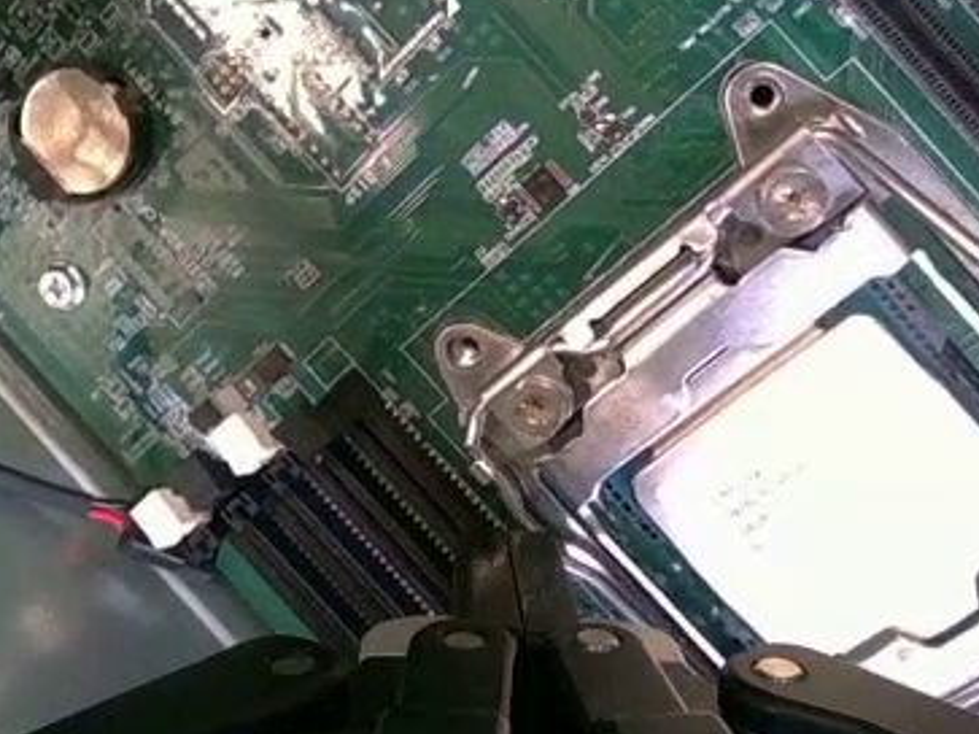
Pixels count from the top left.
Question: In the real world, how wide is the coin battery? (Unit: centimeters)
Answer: About 2.1 centimetres

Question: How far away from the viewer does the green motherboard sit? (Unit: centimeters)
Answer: About 15.4 centimetres

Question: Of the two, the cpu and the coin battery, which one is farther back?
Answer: The coin battery

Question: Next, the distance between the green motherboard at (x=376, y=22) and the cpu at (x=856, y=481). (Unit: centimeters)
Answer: About 9.2 centimetres

